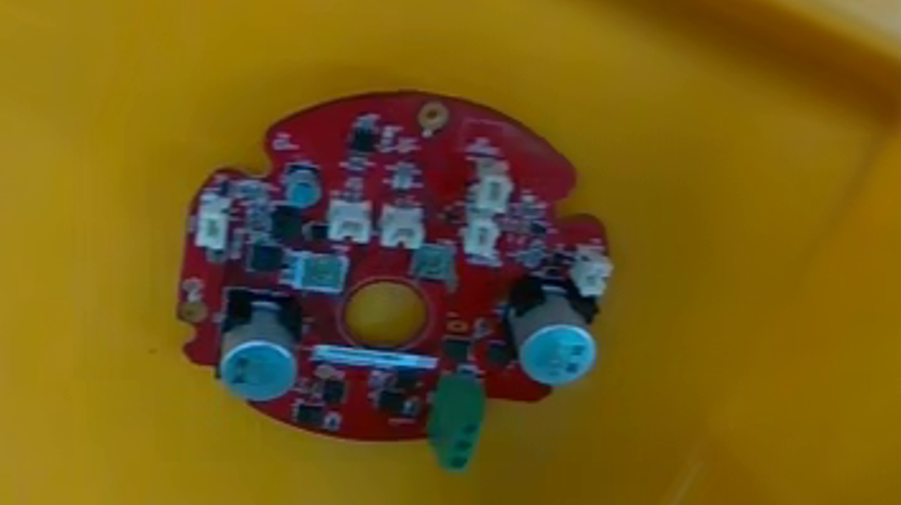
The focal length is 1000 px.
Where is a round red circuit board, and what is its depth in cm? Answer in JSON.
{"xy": [394, 262], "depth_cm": 21.5}
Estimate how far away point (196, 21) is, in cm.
20.5
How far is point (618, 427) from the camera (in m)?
0.241
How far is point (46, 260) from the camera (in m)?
0.219
